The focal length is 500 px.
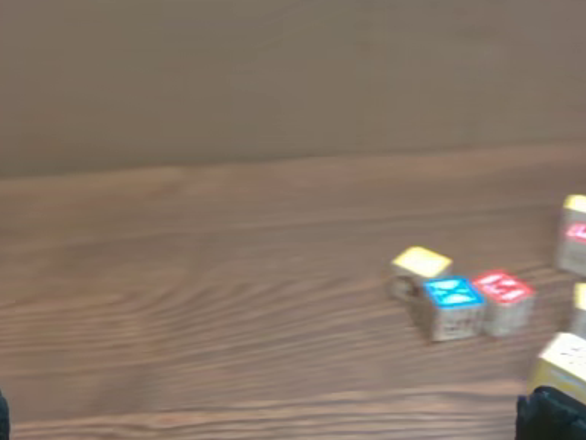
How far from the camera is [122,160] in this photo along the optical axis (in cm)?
61.7

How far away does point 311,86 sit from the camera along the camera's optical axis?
0.595 meters

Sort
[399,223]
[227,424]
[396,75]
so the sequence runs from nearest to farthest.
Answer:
[227,424], [399,223], [396,75]

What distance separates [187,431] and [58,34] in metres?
0.467

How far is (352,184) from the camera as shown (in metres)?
0.556

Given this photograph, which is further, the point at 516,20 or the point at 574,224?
the point at 516,20

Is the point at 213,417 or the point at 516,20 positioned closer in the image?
the point at 213,417

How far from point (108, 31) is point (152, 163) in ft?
0.531

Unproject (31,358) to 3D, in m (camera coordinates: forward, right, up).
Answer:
(0.327, -0.181, -0.096)

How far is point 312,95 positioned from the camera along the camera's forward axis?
60.0cm

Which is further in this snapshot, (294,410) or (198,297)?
(198,297)

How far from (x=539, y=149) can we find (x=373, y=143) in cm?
20.3

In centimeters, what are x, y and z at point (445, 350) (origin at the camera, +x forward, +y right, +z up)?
(33.5, 10.2, -8.8)

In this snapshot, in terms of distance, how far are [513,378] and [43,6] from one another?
568 mm

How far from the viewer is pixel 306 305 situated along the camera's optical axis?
1.237 feet

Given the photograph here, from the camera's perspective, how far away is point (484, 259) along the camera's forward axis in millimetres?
429

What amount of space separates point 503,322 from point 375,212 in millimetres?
190

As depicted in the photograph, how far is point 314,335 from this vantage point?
348 millimetres

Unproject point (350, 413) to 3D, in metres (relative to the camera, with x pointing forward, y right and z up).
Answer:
(0.291, 0.034, -0.115)

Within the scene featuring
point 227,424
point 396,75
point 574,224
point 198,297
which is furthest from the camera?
point 396,75

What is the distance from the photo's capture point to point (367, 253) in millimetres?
437

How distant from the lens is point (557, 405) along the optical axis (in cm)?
8.4
